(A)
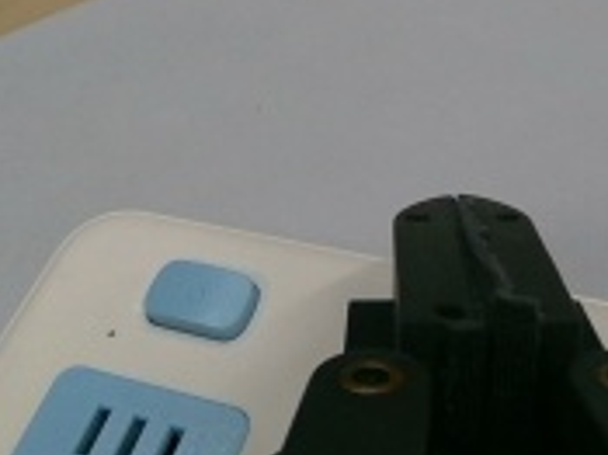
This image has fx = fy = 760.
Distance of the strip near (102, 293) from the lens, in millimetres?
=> 133
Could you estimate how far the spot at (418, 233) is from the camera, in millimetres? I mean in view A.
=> 101
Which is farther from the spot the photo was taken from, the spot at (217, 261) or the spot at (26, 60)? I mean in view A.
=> spot at (26, 60)
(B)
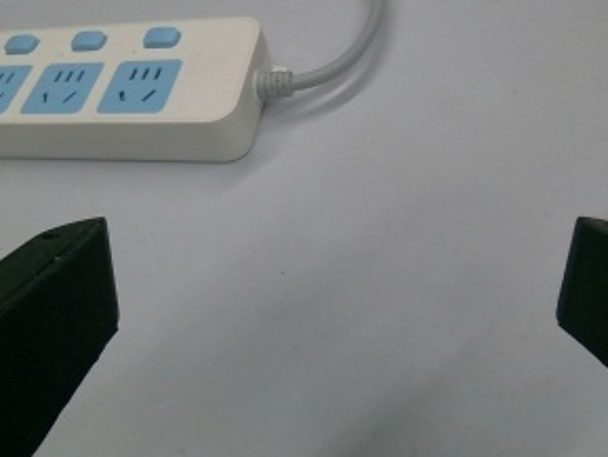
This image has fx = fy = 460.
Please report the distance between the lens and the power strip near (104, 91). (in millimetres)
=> 213
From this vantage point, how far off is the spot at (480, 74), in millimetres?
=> 218
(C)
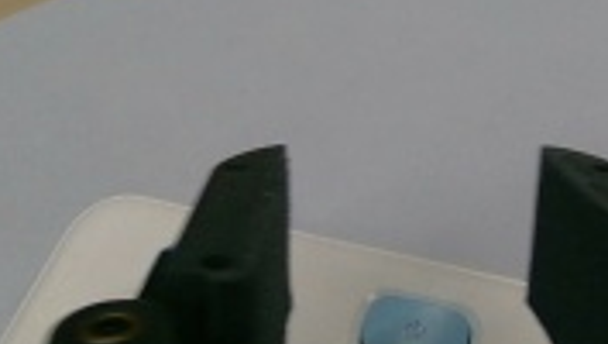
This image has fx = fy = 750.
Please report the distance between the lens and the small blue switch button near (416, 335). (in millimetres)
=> 124
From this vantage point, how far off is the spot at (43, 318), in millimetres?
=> 143
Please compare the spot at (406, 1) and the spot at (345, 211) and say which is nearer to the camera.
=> spot at (345, 211)
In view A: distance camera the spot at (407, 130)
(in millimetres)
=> 180
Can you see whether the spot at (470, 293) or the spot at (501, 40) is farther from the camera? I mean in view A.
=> spot at (501, 40)
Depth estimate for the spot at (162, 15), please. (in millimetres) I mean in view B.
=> 287
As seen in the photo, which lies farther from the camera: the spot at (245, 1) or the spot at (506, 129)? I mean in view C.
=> spot at (245, 1)
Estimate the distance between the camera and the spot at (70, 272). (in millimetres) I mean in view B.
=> 75
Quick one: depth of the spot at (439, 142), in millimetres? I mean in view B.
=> 202
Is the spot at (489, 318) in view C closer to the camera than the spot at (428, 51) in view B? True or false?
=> True.
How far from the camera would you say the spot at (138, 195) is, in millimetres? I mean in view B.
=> 216
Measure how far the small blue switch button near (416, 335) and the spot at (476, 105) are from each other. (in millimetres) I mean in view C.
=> 85
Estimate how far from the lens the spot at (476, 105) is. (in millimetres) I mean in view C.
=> 192
